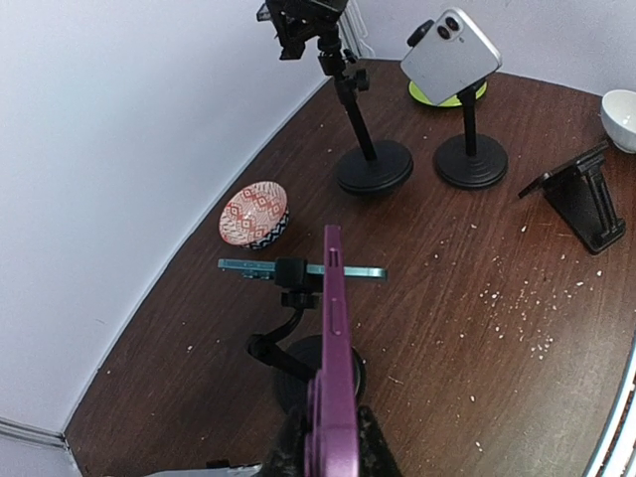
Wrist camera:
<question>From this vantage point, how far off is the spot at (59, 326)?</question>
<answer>About 465 mm.</answer>
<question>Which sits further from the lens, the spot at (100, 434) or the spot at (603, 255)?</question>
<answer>The spot at (100, 434).</answer>
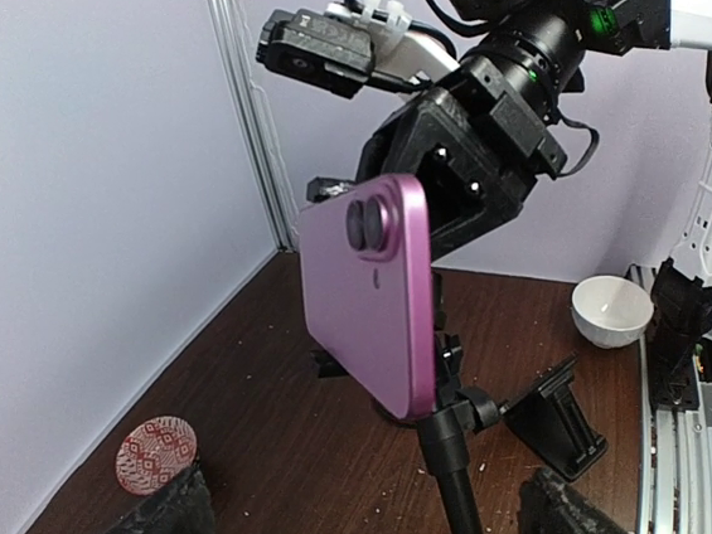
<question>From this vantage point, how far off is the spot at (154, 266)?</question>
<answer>About 659 mm.</answer>
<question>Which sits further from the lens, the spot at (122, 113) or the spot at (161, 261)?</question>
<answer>The spot at (161, 261).</answer>
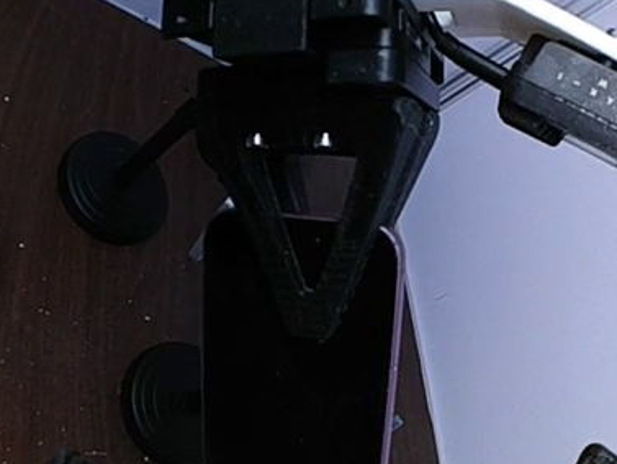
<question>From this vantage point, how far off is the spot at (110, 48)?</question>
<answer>About 564 mm.</answer>
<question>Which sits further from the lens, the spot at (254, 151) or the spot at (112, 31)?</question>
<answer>The spot at (112, 31).</answer>
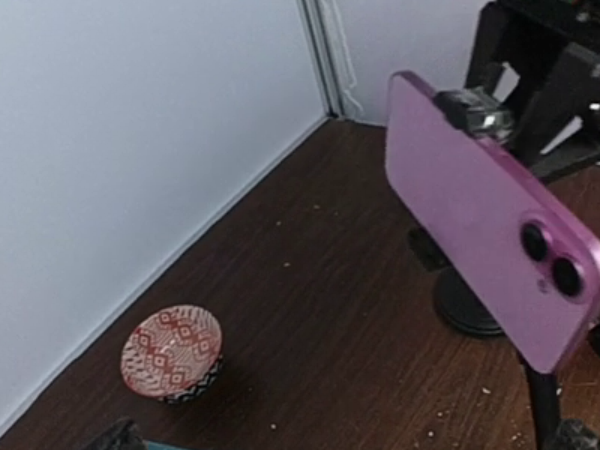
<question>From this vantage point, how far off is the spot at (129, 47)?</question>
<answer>About 601 mm.</answer>
